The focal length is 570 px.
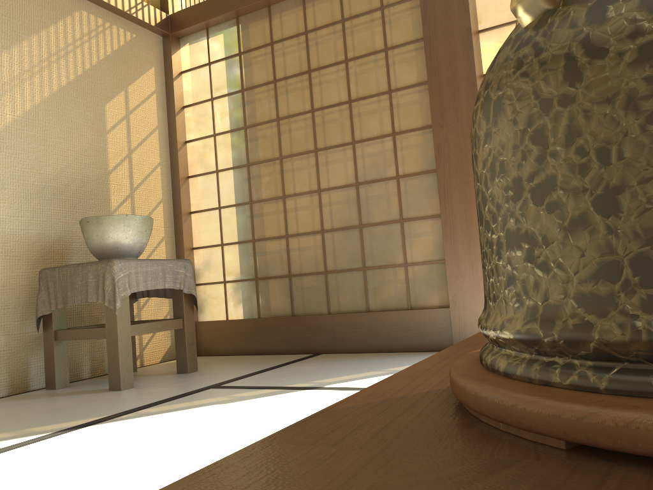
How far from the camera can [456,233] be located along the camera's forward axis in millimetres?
2961

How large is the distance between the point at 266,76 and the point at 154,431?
257 centimetres

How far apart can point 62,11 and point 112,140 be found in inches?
29.8

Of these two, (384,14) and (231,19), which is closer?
(384,14)

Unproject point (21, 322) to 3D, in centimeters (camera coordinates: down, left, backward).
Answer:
(39, 153, -283)

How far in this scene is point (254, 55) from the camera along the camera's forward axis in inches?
146

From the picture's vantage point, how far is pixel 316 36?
11.5 feet

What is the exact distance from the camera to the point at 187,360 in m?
2.91

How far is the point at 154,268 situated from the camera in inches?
108

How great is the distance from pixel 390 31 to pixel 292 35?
67 cm

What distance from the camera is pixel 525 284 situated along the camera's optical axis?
19 cm

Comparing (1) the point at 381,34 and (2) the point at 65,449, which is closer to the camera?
(2) the point at 65,449

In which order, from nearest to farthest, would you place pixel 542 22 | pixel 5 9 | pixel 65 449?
pixel 542 22, pixel 65 449, pixel 5 9

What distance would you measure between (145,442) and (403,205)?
2.03 meters

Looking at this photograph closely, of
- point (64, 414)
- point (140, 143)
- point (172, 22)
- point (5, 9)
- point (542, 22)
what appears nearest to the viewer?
point (542, 22)

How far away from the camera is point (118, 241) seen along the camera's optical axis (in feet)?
9.09

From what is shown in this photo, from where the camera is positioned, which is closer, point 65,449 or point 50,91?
point 65,449

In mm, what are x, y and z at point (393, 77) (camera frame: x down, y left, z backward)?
(-962, -386, -3249)

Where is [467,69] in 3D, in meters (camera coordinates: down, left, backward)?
(-0.92, -0.74, -2.96)

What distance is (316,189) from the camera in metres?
3.46

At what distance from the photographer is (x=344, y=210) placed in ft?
11.1

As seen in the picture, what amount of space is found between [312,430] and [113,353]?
2569mm

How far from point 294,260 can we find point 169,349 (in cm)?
104
